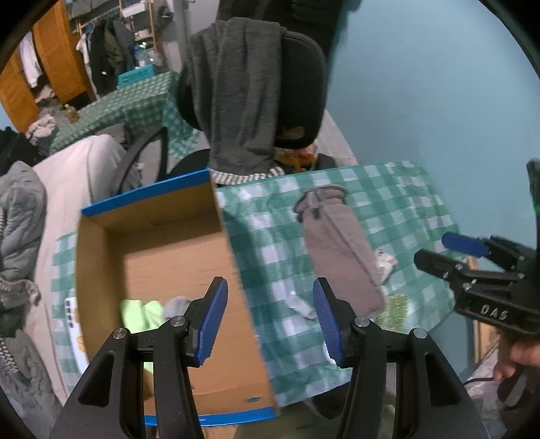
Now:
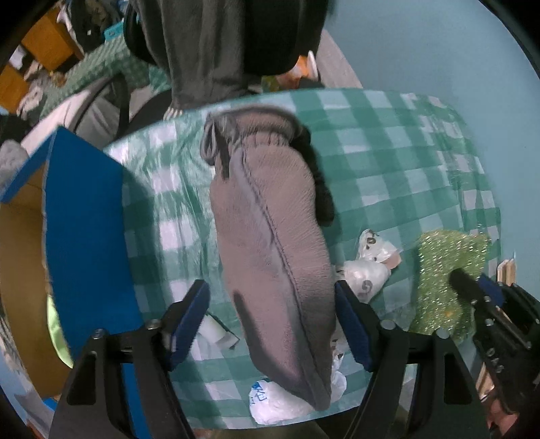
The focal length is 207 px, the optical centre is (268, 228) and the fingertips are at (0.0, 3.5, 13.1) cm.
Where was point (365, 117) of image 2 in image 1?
[366, 184]
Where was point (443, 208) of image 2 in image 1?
[415, 230]
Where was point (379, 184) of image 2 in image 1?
[378, 221]
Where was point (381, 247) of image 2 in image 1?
[387, 255]
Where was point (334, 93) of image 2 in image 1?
[348, 170]
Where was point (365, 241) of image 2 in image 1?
[377, 253]
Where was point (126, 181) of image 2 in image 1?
[228, 220]
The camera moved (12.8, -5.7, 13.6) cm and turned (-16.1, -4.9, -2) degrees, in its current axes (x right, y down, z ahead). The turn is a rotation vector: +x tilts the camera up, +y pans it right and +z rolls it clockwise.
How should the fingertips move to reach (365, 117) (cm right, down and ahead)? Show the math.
Same point in image 1: (366, 184)
Lens distortion: noticeable, but triangulation still works here
With the camera's turn undone = (366, 184) rotated by (16.1, 4.9, 2) degrees = (404, 118)
Parallax in x = 404 - 365 = 39 px
Pixels from centre = 404 - 268 = 136 px
Depth = (focal length * move right - pixels from centre * move ahead) / parallax = (207 * 12.8 - 136 * 13.6) / 39 = (2649.6 - 1849.6) / 39 = 800 / 39 = 20.5 cm
Right of the camera: about 11.6 cm
Down from the camera: about -13.4 cm
Offset = (right, down, depth) - fingertips = (11.6, -13.4, 20.5) - (0.0, 3.5, 13.1) = (11.6, -16.9, 7.4) cm
Between the fingers? no
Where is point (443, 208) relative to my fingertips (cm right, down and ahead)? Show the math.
Same point in image 1: (415, 230)
Lens distortion: too large to triangulate
Depth by eye: about 19.0 cm
Right of the camera: about 21.9 cm
Down from the camera: about -2.4 cm
Offset = (right, down, depth) - fingertips = (21.9, -2.4, 19.0) - (0.0, 3.5, 13.1) = (21.9, -5.9, 5.9) cm
Between the fingers? no
